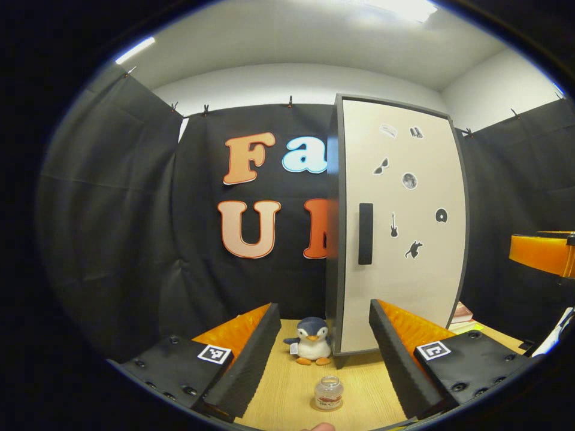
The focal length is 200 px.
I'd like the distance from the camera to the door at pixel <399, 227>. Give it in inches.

Depth: 15.5 in.

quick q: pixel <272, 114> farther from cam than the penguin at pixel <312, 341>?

yes

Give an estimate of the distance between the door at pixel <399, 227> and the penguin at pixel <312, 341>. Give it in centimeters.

About 48.1 cm.

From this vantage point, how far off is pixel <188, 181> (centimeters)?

Roughly 92.3 cm.

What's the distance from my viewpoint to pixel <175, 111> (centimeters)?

Close to 82.4 cm.

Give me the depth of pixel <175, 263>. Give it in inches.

It's roughly 33.2 in from the lens.

